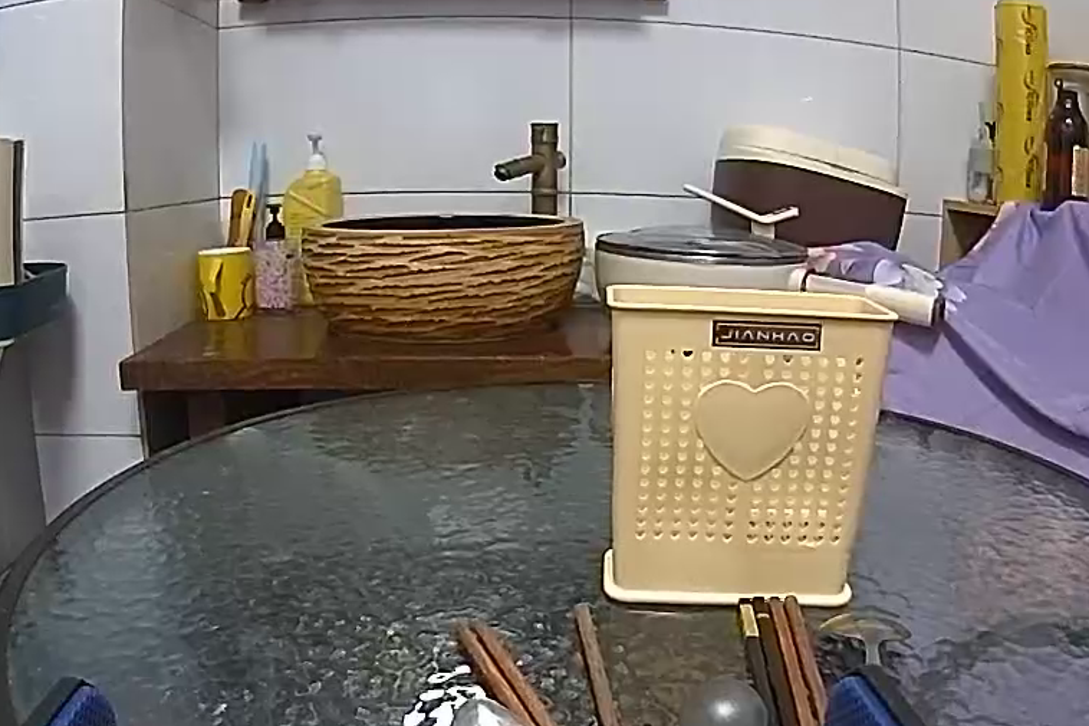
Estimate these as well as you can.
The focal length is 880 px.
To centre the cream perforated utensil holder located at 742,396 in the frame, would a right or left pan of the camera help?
right
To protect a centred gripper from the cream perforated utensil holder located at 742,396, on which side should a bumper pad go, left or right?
right
